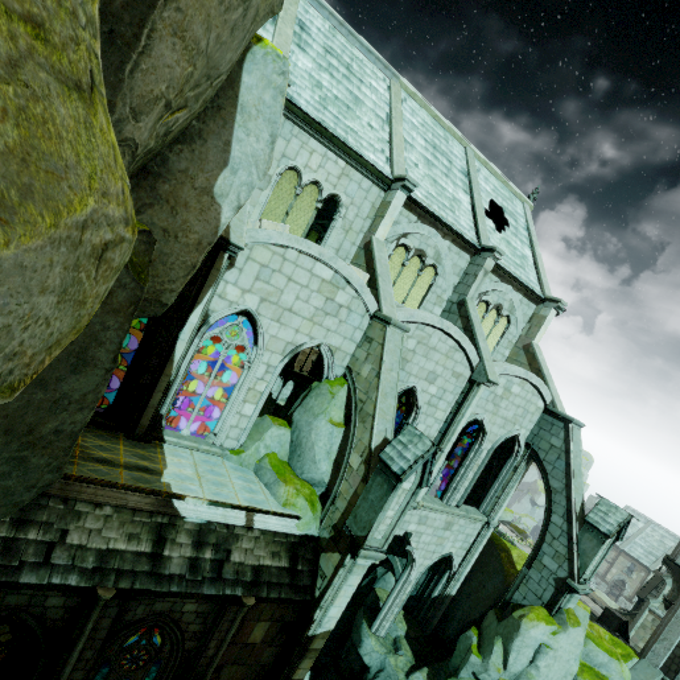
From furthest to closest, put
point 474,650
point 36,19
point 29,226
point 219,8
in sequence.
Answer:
point 474,650 > point 219,8 > point 36,19 > point 29,226

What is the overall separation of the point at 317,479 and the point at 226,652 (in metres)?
5.26

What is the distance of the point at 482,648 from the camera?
17659 millimetres

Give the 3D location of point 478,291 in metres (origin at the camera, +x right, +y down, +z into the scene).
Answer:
(6.40, -2.24, 20.15)

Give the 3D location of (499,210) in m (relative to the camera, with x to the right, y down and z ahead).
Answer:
(10.07, -8.16, 27.73)

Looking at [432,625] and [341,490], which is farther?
[432,625]

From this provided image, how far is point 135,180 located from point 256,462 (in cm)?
977

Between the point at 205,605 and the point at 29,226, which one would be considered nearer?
the point at 29,226

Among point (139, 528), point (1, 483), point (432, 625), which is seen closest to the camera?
point (1, 483)

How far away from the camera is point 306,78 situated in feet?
52.9

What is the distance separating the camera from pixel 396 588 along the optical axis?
66.5 ft

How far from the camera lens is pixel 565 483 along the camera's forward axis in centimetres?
1917

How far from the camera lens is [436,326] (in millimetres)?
16308

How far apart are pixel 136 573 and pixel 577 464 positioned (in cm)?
1850

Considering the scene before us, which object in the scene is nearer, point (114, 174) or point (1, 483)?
point (114, 174)

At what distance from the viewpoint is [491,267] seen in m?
20.1

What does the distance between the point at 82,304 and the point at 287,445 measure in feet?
43.9

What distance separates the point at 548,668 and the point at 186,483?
53.4 ft

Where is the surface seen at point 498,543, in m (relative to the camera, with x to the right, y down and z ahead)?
(8.23, 10.64, 22.31)

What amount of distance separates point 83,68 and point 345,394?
528 inches

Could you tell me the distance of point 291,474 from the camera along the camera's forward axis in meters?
13.5

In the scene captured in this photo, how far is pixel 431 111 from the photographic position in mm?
22434

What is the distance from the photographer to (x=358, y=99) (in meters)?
18.2
